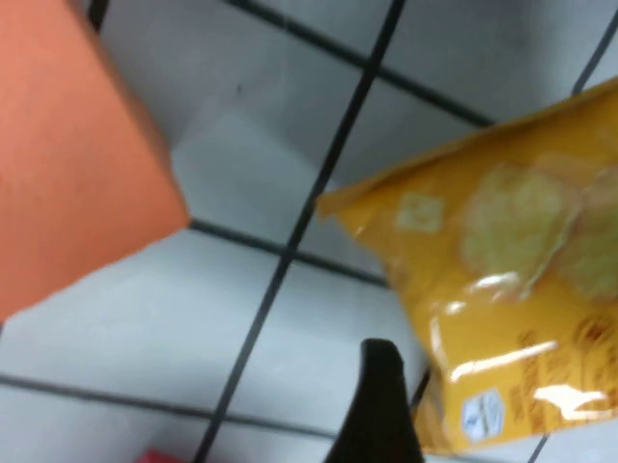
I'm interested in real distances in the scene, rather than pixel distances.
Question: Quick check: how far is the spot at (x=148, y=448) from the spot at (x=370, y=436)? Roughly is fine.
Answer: Close to 9 cm.

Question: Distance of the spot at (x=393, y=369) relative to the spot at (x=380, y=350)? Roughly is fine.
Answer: Around 1 cm, point to point.

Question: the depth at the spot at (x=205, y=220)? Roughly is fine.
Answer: Roughly 13 cm.

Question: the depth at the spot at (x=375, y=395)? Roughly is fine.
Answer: It's roughly 9 cm from the lens.

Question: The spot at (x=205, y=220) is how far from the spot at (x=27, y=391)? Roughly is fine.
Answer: Close to 5 cm.

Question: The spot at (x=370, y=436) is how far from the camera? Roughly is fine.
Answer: Its depth is about 8 cm.

